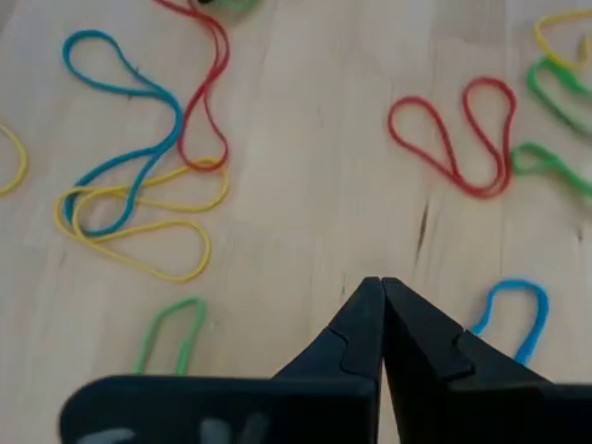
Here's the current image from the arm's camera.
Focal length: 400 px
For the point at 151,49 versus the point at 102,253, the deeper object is the point at 151,49.
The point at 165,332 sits 18.7 cm from the camera.
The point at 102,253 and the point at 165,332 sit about 4.9 cm from each other.
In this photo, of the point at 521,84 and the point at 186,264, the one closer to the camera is the point at 186,264.
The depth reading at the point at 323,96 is 22.2 cm.
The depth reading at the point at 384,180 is 20.9 cm.
